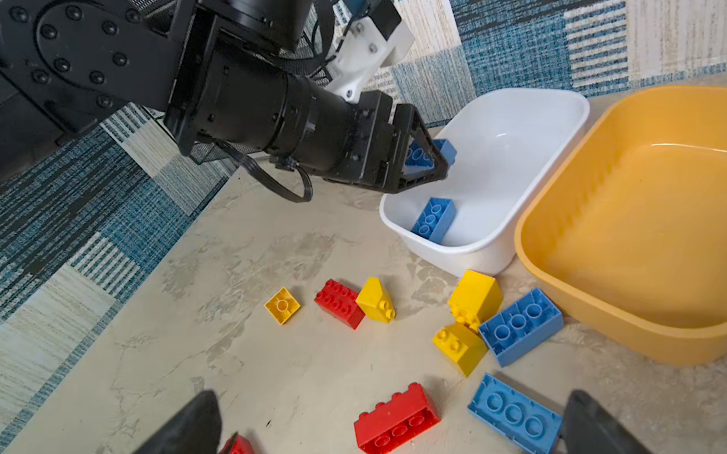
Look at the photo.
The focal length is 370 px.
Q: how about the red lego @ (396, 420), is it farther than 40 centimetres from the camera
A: nope
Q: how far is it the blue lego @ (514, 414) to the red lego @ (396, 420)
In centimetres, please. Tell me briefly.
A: 9.1 centimetres or so.
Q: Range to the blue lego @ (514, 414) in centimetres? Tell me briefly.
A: 28.4 centimetres from the camera.
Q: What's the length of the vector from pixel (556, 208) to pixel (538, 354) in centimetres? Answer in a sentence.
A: It's about 12.4 centimetres.
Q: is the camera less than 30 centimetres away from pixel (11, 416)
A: nope
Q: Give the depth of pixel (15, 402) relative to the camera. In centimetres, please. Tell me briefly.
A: Roughly 66.5 centimetres from the viewpoint.
